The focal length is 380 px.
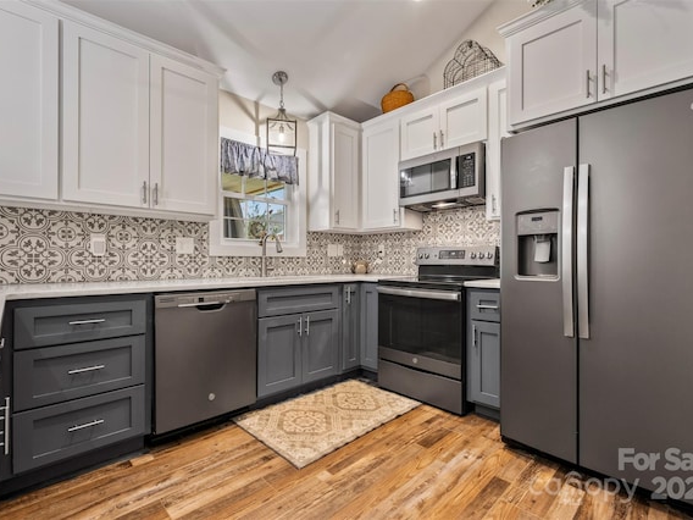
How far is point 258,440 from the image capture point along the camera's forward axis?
2.23m

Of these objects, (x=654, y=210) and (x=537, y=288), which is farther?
(x=537, y=288)

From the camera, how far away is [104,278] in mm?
2494

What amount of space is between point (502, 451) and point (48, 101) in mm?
3080

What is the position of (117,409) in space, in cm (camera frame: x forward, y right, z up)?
(199, -118, -77)

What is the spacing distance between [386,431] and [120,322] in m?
1.64

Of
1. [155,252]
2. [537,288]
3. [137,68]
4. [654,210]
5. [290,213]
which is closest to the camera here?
[654,210]

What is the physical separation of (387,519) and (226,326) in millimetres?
1399

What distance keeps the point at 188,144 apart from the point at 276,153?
1.04 meters

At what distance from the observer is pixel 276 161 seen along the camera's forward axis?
3404mm

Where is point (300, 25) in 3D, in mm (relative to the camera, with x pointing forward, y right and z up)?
(2863, -341, 1772)

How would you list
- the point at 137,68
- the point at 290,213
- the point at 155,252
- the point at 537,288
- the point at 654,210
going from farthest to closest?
the point at 290,213 > the point at 155,252 > the point at 137,68 > the point at 537,288 > the point at 654,210

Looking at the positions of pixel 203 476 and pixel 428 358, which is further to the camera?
pixel 428 358

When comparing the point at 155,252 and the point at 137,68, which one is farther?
the point at 155,252

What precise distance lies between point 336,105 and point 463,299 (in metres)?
2.29

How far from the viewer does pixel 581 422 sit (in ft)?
5.97

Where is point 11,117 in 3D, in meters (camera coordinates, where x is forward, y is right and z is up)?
(1.93, -1.67, 0.71)

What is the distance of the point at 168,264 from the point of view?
2787 mm

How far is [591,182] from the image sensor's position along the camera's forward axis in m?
1.77

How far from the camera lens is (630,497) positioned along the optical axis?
1.67 m

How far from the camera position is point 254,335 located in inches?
99.9

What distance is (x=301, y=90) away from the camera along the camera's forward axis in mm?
3389

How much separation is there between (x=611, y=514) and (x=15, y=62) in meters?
3.47
